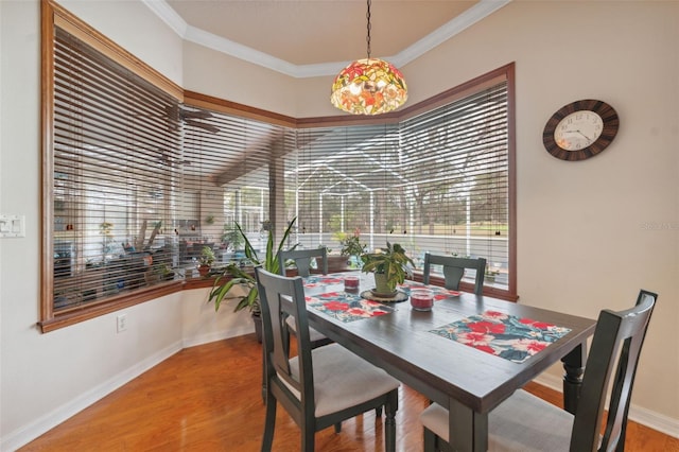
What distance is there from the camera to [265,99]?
10.5ft

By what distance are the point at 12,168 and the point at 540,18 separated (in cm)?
333

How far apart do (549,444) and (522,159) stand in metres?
1.85

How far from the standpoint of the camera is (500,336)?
1140 millimetres

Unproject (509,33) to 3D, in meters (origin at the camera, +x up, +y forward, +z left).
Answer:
(1.45, 2.28, -1.28)

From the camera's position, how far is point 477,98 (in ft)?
8.38

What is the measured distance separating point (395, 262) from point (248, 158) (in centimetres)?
218

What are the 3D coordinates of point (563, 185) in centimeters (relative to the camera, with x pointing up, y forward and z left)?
(27, 201, -149)

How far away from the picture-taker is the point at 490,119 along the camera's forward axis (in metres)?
2.46

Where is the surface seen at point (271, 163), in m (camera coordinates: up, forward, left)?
(0.67, 3.27, 0.74)

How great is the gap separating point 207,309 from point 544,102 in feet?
10.6

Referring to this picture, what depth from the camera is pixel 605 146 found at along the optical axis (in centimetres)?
182

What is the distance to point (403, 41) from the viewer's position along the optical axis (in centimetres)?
290

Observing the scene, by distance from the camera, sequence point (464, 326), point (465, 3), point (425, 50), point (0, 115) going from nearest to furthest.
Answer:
point (464, 326) → point (0, 115) → point (465, 3) → point (425, 50)

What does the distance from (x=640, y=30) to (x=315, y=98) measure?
259 cm

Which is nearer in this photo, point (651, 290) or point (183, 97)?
point (651, 290)

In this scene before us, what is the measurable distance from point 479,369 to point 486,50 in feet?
8.27

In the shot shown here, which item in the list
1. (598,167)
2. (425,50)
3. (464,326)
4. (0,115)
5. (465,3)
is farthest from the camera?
(425,50)

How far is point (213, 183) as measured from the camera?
9.59 ft

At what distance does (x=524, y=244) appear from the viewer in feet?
7.25

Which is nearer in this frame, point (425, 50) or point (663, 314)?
point (663, 314)

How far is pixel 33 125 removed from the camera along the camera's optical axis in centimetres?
163

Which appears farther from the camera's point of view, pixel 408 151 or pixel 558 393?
pixel 408 151
